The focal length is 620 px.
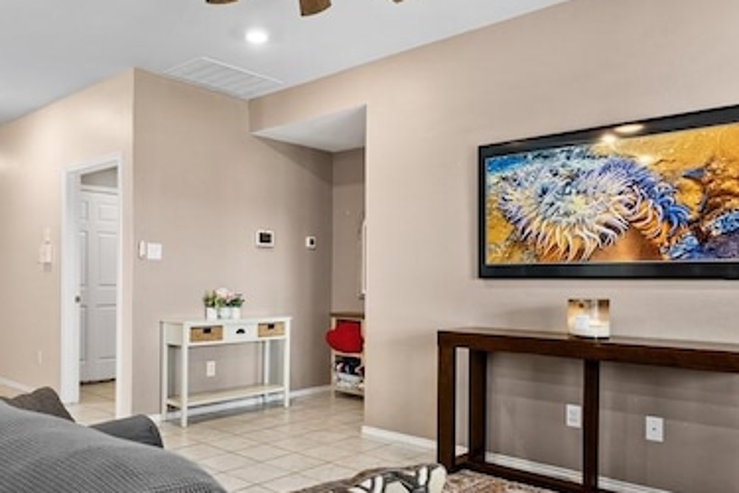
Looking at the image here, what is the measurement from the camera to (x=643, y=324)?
3.38 meters

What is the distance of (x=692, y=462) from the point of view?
10.5 feet

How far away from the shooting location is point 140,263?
4.65 metres

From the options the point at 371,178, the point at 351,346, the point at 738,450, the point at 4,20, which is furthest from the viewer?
the point at 351,346

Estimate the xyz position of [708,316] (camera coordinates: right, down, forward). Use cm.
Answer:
(164, 35, 320)

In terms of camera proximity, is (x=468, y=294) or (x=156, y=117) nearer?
(x=468, y=294)

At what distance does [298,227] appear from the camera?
19.8ft

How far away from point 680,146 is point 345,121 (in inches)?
102

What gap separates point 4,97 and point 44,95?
35 centimetres

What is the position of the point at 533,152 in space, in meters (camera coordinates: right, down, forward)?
(0.94, -0.54, 3.78)

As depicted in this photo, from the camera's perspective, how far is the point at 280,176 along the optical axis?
5.87 meters

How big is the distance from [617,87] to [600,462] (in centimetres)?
204

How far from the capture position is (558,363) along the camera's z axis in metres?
3.67

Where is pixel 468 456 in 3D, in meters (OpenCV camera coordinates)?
(0.59, 1.30, 3.81)

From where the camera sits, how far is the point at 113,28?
3.89 meters

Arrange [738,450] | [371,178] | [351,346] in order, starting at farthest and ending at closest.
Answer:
1. [351,346]
2. [371,178]
3. [738,450]

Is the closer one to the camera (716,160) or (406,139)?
(716,160)

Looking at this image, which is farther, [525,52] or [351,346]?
[351,346]

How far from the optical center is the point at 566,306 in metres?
3.65

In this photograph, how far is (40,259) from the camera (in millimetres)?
5454

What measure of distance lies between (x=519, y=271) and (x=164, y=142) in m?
2.90

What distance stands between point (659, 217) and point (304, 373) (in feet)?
12.1

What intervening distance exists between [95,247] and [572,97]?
5.22 metres
